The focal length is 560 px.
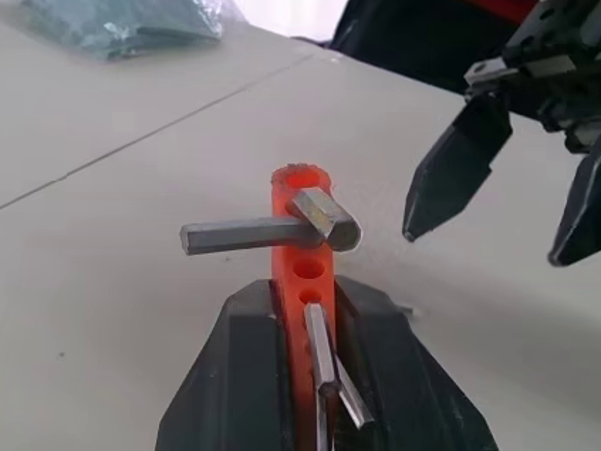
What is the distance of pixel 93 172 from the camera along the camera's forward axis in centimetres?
32.1

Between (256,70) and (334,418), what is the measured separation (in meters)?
0.53

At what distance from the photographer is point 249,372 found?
0.07 metres

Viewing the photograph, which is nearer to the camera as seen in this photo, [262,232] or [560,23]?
[262,232]

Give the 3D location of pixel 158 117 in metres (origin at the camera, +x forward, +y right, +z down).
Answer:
(0.410, -0.105, -0.080)

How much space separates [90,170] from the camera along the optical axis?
322mm

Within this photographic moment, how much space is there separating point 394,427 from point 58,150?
0.32m

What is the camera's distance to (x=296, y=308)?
3.17 inches

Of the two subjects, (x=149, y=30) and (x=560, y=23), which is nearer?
(x=560, y=23)

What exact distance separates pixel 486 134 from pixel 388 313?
0.19 m

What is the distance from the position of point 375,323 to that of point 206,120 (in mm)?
371

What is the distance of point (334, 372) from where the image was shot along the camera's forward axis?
7.1cm

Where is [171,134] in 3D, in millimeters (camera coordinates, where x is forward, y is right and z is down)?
(392, -91, -64)

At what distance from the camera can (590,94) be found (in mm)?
215

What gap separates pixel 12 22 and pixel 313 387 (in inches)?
21.67

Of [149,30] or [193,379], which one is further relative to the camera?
[149,30]

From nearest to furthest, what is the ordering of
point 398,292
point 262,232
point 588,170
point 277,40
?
point 262,232
point 588,170
point 398,292
point 277,40

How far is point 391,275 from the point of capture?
1.020 ft

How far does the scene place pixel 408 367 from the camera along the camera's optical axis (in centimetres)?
7.1

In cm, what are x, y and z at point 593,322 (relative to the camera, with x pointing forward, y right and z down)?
(33.1, 16.6, 5.5)

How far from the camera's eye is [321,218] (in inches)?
3.44

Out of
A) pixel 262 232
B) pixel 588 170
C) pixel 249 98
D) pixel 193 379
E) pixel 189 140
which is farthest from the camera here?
pixel 249 98
